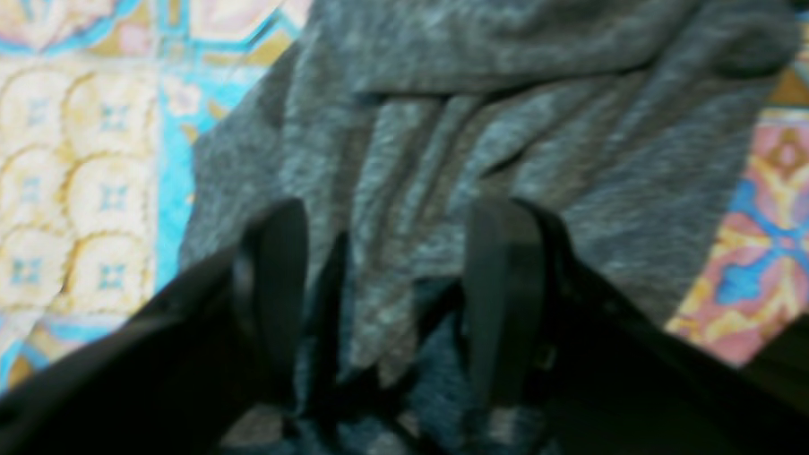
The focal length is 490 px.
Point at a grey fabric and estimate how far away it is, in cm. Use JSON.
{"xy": [538, 66], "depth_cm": 15.5}
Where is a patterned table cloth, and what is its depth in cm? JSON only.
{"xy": [40, 55], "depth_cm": 17.6}
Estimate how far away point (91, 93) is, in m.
0.177
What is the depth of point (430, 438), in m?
0.162
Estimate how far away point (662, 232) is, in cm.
15.7
